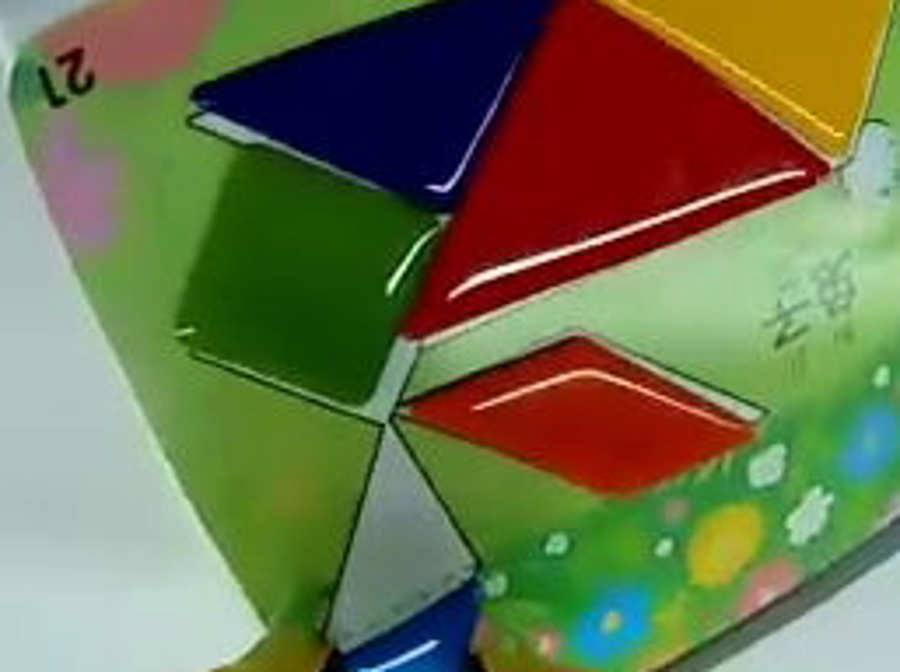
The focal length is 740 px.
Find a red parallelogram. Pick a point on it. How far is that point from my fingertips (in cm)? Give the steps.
Where the fingertips would meet: at (461, 614), depth ≈ 12.8 cm
Red parallelogram: at (579, 397), depth ≈ 12.5 cm
Ahead = object depth − fingertip depth = 12.5 − 12.8 = -0.3 cm
Right of the fingertips ≈ 2.0 cm
Down from the fingertips ≈ -4.1 cm
Total distance = √(ahead² + right² + down²) = √((-0.3)² + 2.0² + (-4.1)²) = 4.6 cm
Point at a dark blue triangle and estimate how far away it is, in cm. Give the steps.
Pixel: (386, 89)
Edges: (369, 21), (426, 208)
Apparent span = √((426 − 369)² + (208 − 21)²) = 195 px
Physical span ≈ 3.1 cm
Depth = focal length × physical span / apparent span = 740 × 3.1 / 195 = 11.8 cm
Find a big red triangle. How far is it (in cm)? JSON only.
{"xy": [614, 166], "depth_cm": 11.7}
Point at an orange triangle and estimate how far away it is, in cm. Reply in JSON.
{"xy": [772, 8], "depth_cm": 11.5}
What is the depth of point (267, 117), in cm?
10.8
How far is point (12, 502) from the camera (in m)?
0.141
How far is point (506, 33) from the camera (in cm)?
11.0
